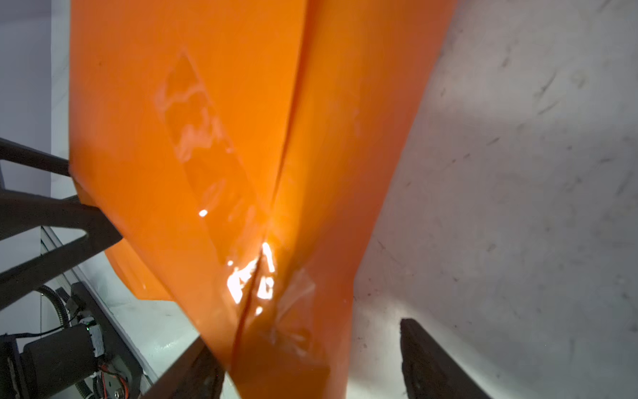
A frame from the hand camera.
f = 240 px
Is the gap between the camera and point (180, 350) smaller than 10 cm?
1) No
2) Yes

1) No

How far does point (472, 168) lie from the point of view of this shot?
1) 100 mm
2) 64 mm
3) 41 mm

1) 100 mm

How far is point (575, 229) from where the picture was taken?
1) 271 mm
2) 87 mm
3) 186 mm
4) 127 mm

2) 87 mm

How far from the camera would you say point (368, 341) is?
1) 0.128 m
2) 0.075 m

1) 0.128 m

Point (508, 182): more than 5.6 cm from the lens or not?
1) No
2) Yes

2) Yes

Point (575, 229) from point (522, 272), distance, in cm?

2.1 cm.

